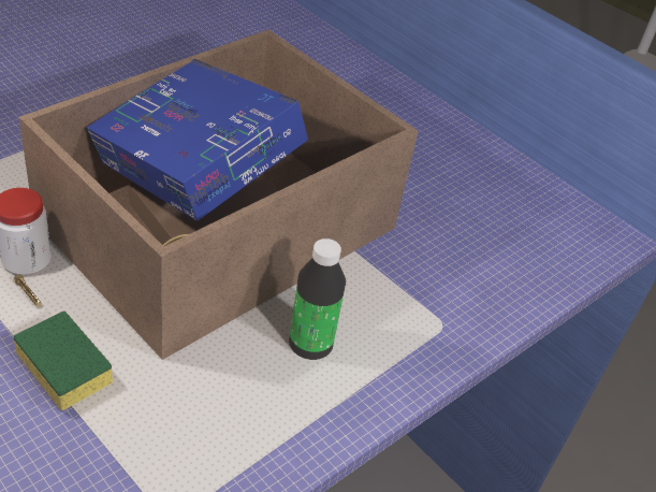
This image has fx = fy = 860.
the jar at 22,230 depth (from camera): 1.021 metres
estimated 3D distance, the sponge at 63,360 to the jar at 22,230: 0.180 metres
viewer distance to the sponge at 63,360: 0.948 metres
